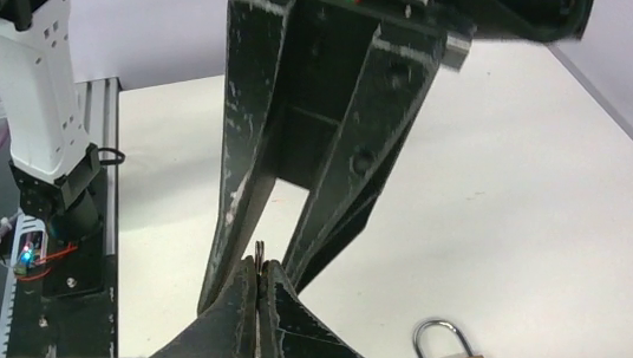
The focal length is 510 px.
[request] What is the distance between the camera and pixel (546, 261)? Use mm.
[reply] 606 millimeters.
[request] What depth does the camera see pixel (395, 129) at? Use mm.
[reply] 175 millimeters.
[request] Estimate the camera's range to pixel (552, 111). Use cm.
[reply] 78.3 centimeters.
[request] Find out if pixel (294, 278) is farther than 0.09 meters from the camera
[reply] Yes.
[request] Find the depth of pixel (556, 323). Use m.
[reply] 0.553 meters.
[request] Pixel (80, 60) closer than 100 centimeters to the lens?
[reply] Yes.
